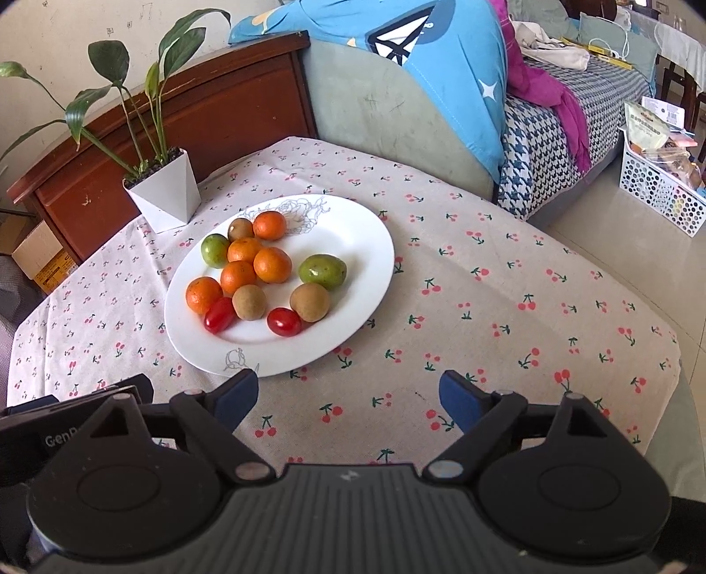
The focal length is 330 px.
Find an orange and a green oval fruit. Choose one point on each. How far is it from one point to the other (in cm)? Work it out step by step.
Orange: pixel (273, 264), depth ≈ 24.8 cm
Green oval fruit: pixel (324, 270), depth ≈ 23.5 cm
Difference in the image plane ≈ 4.1 cm
Depth difference = 24.8 - 23.5 = 1.3 cm
Total distance = √(difference in the image plane² + depth difference²) = √(4.1² + 1.3²) = 4.3 cm
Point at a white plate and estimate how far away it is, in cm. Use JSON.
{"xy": [322, 224], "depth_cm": 30.3}
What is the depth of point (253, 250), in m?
0.268
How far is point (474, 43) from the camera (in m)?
0.231
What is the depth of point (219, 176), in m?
0.450
